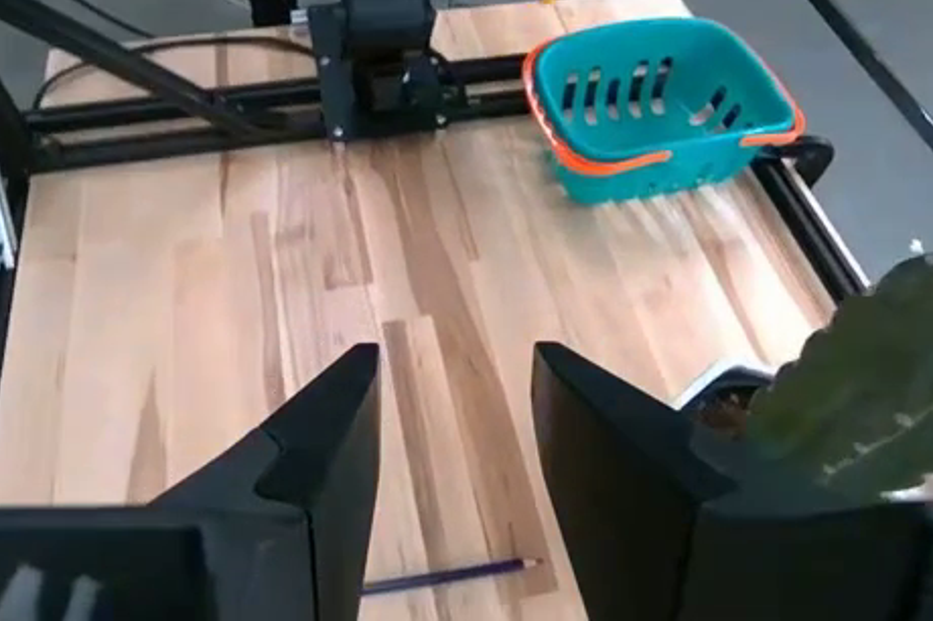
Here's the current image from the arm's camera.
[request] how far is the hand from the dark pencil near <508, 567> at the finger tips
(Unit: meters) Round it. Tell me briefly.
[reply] The Euclidean distance from the gripper fingertips to the dark pencil near <508, 567> is 0.42 metres.
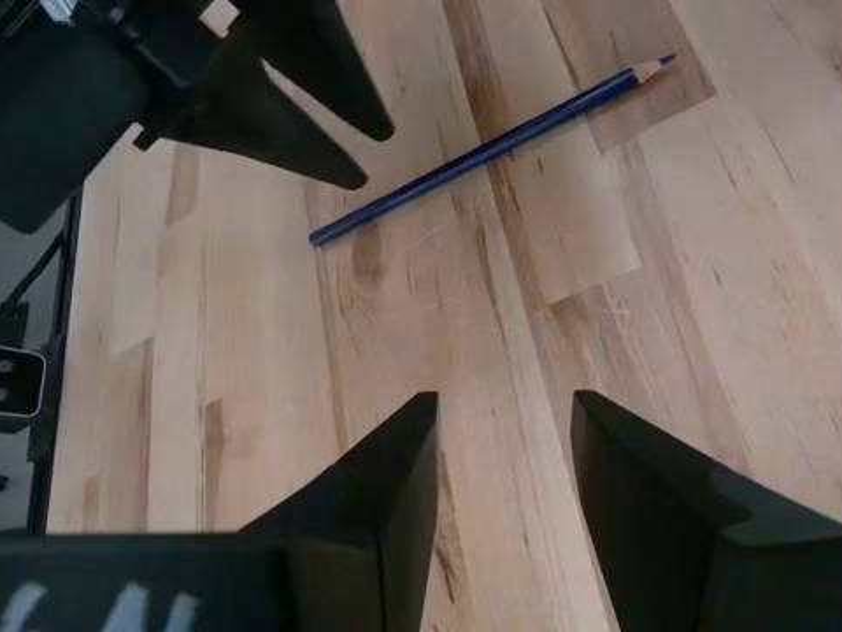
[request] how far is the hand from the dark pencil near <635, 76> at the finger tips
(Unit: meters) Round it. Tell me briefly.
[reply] The Euclidean distance from the gripper fingertips to the dark pencil near <635, 76> is 0.16 metres.
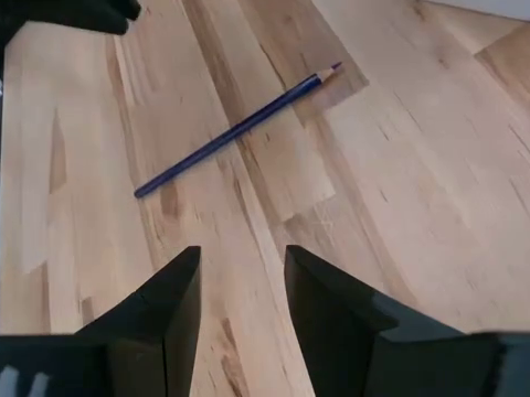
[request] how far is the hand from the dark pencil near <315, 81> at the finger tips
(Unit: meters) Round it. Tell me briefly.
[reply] The Euclidean distance from the gripper fingertips to the dark pencil near <315, 81> is 0.15 metres.
